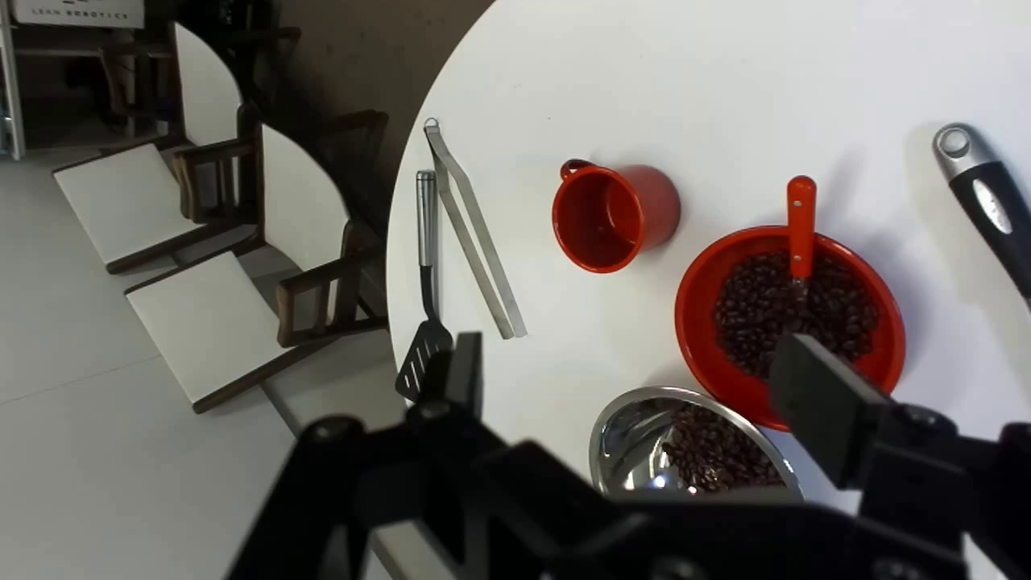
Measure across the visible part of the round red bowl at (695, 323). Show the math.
True span ~ 16.5 cm
Edge pixels: (685, 359), (886, 285)
Apparent span = sqrt((886 - 685)**2 + (359 - 285)**2) = 214 px
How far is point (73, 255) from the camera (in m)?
1.838
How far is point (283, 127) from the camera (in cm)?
169.4
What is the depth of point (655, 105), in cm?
53.0
